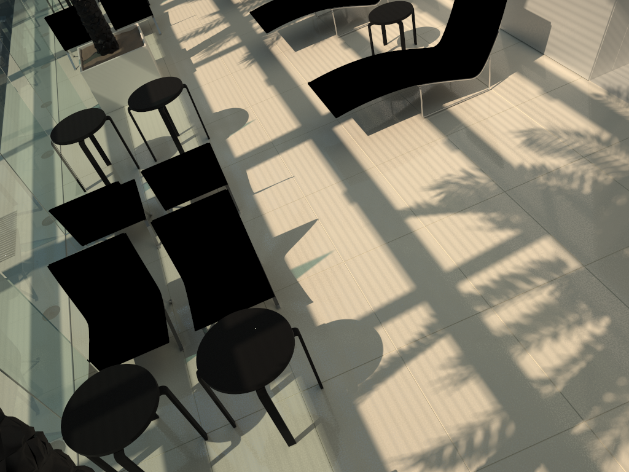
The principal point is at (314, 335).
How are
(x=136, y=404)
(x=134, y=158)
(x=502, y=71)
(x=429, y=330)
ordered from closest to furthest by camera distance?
(x=136, y=404) → (x=429, y=330) → (x=502, y=71) → (x=134, y=158)

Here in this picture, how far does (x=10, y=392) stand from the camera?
12.3ft

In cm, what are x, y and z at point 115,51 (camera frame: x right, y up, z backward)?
(-290, 414, -779)

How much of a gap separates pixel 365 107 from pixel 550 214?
2.83 metres

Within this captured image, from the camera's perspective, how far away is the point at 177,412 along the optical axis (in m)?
4.33

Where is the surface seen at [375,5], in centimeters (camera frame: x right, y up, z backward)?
(91, 497, -807)

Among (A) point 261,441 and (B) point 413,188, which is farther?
(B) point 413,188

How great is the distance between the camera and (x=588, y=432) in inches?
136

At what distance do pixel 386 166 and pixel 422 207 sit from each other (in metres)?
0.80

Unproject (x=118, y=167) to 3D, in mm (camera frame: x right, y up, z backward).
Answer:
(-2549, 2184, -6955)

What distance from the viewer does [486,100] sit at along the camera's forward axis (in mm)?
5930

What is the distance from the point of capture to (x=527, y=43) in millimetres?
6398

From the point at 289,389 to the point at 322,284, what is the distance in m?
1.11

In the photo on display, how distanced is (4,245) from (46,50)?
4273mm

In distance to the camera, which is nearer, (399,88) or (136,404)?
(136,404)

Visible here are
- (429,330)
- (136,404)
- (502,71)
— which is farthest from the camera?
(502,71)

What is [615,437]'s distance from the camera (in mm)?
3399

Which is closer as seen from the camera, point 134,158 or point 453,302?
point 453,302

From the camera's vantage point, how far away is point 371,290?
4.64 metres

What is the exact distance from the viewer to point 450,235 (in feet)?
15.8

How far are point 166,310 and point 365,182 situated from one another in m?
2.44

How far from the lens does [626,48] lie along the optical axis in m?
5.58

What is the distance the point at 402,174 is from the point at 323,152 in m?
1.06
